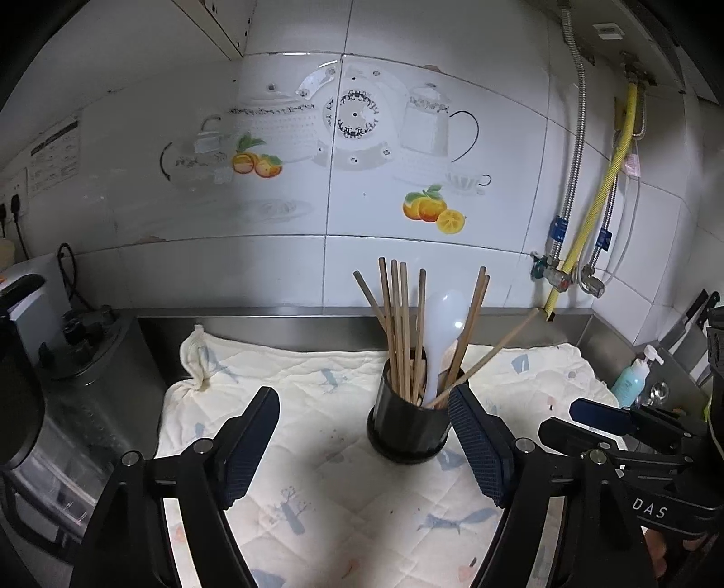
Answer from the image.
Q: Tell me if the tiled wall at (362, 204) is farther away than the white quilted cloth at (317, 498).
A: yes
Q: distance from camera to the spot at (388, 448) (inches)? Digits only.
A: 12.7
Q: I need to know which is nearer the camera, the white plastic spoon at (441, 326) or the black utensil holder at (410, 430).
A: black utensil holder
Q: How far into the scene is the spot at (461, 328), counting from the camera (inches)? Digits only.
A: 12.9
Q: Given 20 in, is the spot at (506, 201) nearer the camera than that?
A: yes
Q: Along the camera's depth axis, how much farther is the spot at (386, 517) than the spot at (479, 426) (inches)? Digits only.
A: 6.6
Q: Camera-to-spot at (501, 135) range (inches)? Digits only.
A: 12.3
